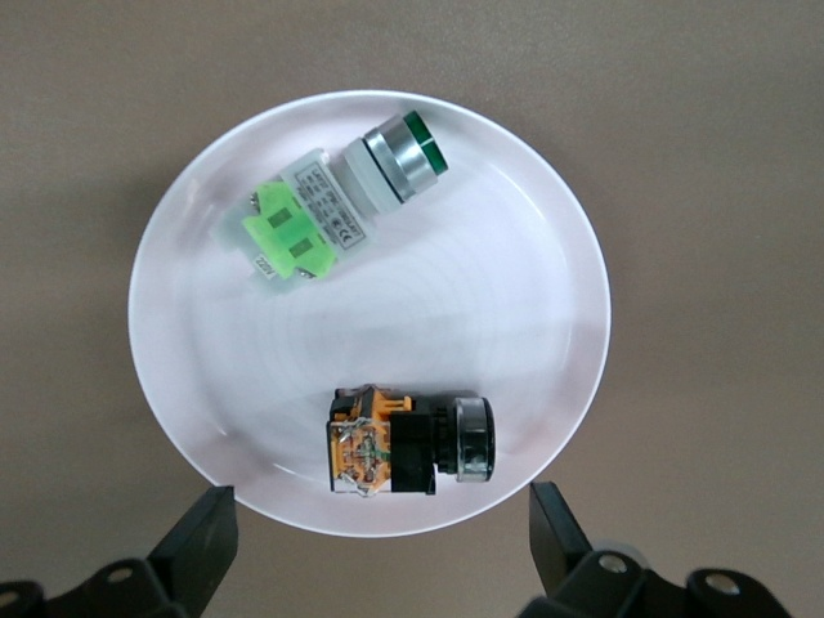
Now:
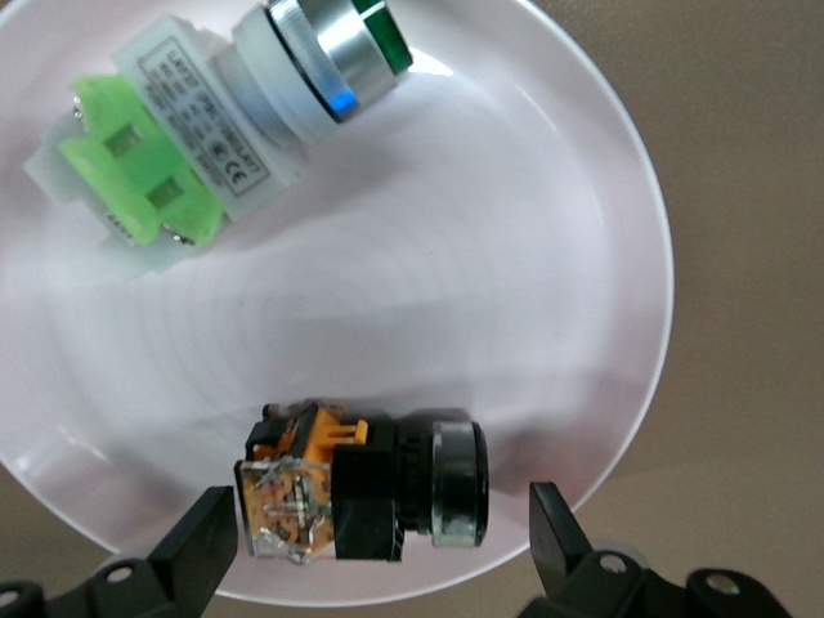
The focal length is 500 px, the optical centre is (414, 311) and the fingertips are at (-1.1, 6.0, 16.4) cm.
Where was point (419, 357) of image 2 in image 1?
[444, 352]
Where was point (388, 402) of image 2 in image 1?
[421, 385]
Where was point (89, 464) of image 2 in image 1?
[210, 431]
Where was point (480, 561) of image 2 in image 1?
[489, 497]
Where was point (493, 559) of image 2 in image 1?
[497, 496]
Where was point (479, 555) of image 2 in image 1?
[488, 491]
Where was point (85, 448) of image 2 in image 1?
[208, 421]
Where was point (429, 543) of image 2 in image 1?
[454, 480]
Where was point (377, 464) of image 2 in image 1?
[420, 423]
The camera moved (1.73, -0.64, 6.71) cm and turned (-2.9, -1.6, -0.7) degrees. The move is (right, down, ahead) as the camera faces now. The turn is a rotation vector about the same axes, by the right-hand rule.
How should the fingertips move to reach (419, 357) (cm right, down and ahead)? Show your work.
Match in image 1: (444, 352)
Lens distortion: small
With the camera's turn undone = (444, 352) rotated by (2.9, 1.6, 0.7) degrees = (458, 327)
Parallax in x = 458 - 419 = 39 px
Pixels from centre = 458 - 414 = 44 px
Depth = (focal length * move right - pixels from centre * move ahead) / parallax = (500 * 1.73 - 44 * 6.71) / 39 = (865 - 295.24) / 39 = 569.76 / 39 = 14.6 cm
Right of the camera = (x - centre x) * depth / focal length = (419 - 414) * 14.6 / 500 = 0.1 cm
Down from the camera = (y - centre y) * depth / focal length = (357 - 311) * 14.6 / 500 = 1.3 cm
Offset = (right, down, depth) - fingertips = (0.1, 1.3, 14.6) - (-1.1, 6.0, 16.4) = (1.2, -4.7, -1.8) cm
Between the fingers? no
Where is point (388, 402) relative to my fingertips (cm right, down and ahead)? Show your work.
Match in image 1: (421, 385)
Lens distortion: small
With the camera's turn undone = (421, 385) rotated by (2.9, 1.6, 0.7) degrees = (434, 360)
Parallax in x = 434 - 388 = 46 px
Pixels from centre = 434 - 414 = 20 px
Depth = (focal length * move right - pixels from centre * move ahead) / parallax = (500 * 1.73 - 20 * 6.71) / 46 = (865 - 134.2) / 46 = 730.8 / 46 = 15.9 cm
Right of the camera = (x - centre x) * depth / focal length = (388 - 414) * 15.9 / 500 = -0.8 cm
Down from the camera = (y - centre y) * depth / focal length = (402 - 311) * 15.9 / 500 = 2.9 cm
Offset = (right, down, depth) - fingertips = (-0.8, 2.9, 15.9) - (-1.1, 6.0, 16.4) = (0.3, -3.1, -0.5) cm
Between the fingers? no
